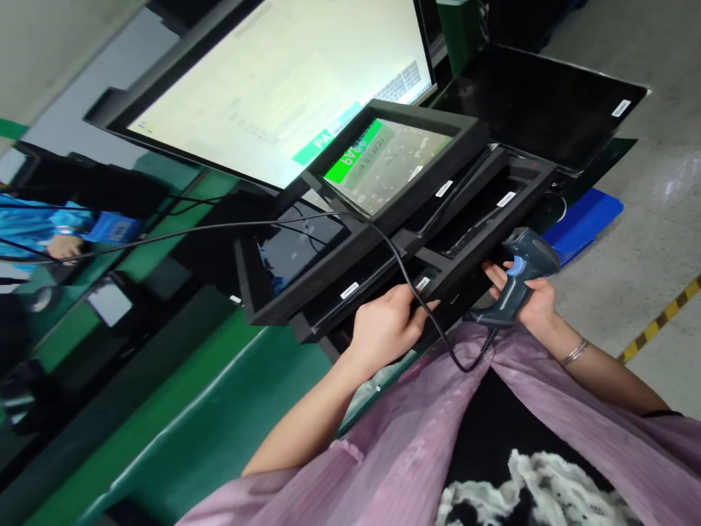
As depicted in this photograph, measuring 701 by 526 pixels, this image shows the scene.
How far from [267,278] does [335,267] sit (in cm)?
14.4

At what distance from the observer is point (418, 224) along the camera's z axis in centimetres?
29.9

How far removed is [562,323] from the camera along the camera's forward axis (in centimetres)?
23.4

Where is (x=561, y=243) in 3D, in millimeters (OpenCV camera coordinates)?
(649, -86, 556)

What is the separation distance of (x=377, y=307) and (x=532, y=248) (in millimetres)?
204

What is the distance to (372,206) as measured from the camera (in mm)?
332

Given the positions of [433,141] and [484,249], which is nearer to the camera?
[484,249]

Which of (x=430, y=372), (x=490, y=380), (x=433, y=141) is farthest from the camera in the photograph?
(x=430, y=372)

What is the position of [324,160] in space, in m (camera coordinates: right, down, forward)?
(-0.040, -0.250, 0.494)

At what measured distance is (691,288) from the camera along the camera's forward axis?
21.27 inches

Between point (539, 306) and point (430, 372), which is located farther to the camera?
point (430, 372)

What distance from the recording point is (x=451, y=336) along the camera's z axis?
1.633 feet

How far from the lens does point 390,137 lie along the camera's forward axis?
0.467 meters

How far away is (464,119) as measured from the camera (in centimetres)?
23.4

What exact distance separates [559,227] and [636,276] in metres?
0.739

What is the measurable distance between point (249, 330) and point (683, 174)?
1971mm

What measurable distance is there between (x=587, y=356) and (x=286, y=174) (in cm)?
61.7

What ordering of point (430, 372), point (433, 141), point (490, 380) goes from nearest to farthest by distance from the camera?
1. point (490, 380)
2. point (433, 141)
3. point (430, 372)

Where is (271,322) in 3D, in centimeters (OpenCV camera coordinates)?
(-9.3, 10.5, 38.7)

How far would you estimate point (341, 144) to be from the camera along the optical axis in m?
0.474

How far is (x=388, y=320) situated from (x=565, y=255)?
0.741 meters

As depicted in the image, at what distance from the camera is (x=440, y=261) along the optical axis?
271mm
